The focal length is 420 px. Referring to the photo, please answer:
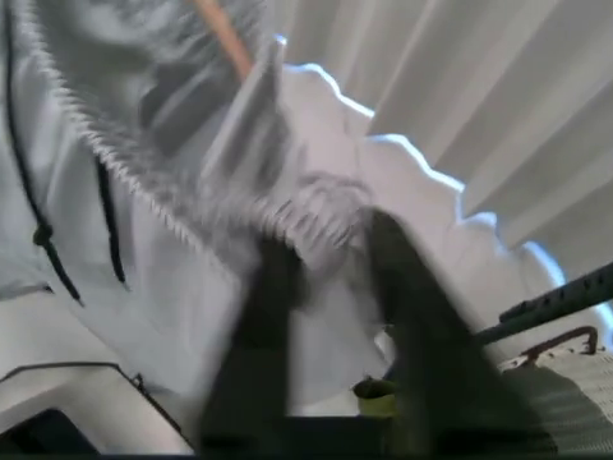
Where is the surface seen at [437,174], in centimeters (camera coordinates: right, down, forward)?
(44.3, -18.9, 140.6)

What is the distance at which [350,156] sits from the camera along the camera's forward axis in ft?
4.492

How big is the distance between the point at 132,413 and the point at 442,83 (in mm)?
1124

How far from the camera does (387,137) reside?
1441 millimetres

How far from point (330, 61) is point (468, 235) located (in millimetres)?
761

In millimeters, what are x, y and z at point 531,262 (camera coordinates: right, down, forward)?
(729, 105, 1341)

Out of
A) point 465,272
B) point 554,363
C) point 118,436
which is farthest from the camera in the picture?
point 465,272

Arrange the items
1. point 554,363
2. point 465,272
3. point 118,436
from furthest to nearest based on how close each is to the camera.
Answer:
point 465,272 → point 554,363 → point 118,436

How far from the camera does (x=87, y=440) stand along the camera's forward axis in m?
0.650

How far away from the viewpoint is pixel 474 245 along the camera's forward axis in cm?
131.9

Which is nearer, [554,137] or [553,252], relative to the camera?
[554,137]

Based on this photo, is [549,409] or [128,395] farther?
[549,409]

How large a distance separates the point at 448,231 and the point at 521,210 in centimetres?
21.7

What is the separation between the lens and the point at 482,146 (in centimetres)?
123.1

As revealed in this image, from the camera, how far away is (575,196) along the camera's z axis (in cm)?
108.8

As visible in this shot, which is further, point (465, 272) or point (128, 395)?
point (465, 272)

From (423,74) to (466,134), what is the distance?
221 mm

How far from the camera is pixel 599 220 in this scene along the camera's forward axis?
1117mm

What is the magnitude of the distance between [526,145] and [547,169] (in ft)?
0.278

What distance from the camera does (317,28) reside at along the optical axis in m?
1.368

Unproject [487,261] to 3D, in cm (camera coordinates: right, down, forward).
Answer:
(56.7, 9.8, 130.4)

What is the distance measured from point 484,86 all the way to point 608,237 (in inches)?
20.95

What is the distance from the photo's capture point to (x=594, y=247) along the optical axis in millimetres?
1173
